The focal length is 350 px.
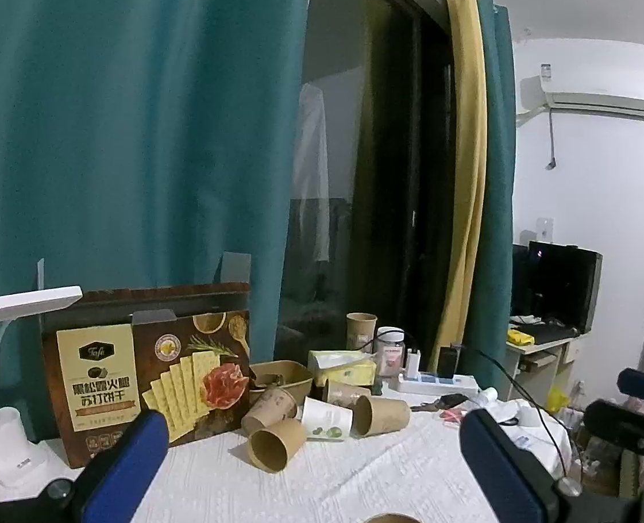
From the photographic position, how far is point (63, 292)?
12.46 inches

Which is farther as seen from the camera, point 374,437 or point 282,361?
point 282,361

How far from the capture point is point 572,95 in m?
1.646

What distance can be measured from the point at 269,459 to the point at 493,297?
3.299 feet

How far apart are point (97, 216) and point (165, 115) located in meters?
0.211

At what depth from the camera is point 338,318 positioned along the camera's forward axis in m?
1.540

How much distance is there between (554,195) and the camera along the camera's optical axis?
6.160ft

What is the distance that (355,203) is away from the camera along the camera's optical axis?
1.509m

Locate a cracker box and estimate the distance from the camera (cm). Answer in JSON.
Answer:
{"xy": [150, 371], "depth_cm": 44.7}

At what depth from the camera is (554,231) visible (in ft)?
6.128

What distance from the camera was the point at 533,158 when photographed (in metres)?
1.976

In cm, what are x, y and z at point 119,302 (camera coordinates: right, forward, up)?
(-27.0, 41.5, -4.8)

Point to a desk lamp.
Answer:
(6,452)

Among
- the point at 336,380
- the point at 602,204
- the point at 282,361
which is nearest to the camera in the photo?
the point at 336,380

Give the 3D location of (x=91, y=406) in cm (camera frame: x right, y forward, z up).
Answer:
(-32.3, 38.5, -19.1)

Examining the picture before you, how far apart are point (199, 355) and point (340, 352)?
1.085ft

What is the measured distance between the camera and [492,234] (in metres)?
1.174

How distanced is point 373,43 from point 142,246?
4.741ft

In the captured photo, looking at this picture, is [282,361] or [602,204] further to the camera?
[602,204]
